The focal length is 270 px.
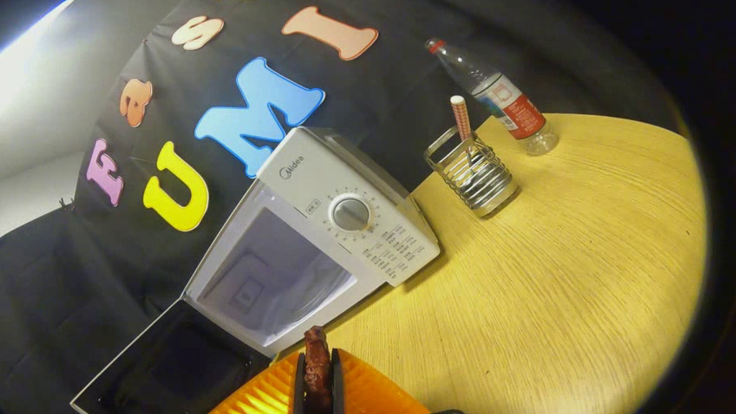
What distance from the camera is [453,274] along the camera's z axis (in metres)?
0.277

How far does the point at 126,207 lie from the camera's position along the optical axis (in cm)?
77.4

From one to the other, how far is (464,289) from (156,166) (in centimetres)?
101.5

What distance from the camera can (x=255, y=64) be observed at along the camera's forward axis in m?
0.646

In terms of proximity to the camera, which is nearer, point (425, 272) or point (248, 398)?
point (248, 398)

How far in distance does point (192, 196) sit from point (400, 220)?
769 millimetres

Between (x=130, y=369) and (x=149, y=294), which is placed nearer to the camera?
(x=130, y=369)

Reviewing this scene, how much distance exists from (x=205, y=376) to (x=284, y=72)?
82.9 centimetres

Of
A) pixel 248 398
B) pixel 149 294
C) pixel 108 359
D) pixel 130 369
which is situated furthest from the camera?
pixel 149 294

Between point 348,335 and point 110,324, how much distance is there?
3.496ft

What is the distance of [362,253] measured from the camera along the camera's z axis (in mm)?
304

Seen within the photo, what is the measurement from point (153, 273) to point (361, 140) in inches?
39.59

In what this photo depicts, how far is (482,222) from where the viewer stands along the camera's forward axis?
311 millimetres

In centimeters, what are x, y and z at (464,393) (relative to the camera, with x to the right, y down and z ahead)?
(7.7, 14.1, 13.3)

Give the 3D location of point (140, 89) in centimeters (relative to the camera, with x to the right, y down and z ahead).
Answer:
(-83.2, -60.0, 66.8)

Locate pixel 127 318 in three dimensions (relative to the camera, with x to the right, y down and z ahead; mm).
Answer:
(-970, 486, 666)

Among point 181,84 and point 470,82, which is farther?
point 181,84

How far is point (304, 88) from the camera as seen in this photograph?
660mm

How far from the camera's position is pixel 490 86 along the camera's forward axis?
0.272m

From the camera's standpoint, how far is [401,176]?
69.7 cm

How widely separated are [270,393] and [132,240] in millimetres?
1191

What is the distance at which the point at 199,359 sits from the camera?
0.277 m

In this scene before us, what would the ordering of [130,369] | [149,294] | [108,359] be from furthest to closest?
[149,294] → [108,359] → [130,369]
